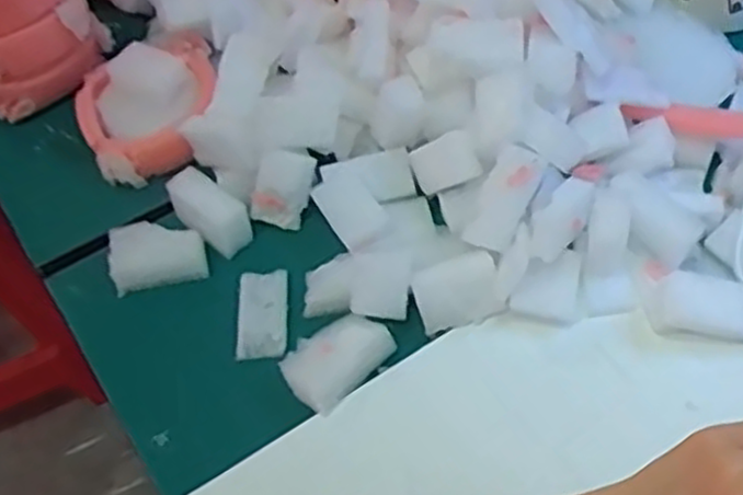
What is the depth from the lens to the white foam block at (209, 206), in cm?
49.9
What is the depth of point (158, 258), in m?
0.481
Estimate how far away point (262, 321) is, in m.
0.473
